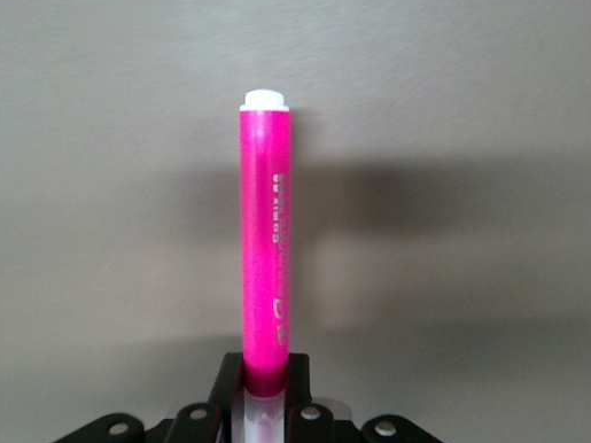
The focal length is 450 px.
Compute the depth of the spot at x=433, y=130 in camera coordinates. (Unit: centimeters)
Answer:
Approximately 16.4 centimeters.
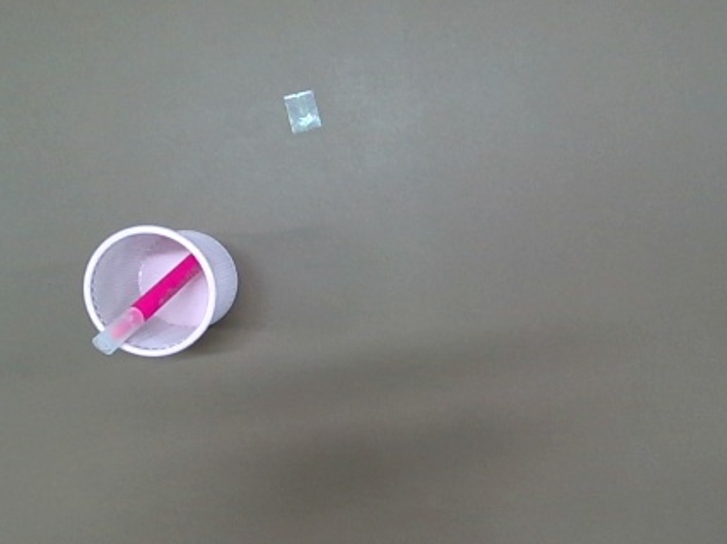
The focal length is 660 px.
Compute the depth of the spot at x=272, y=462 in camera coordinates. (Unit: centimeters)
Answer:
Approximately 56.9 centimeters.
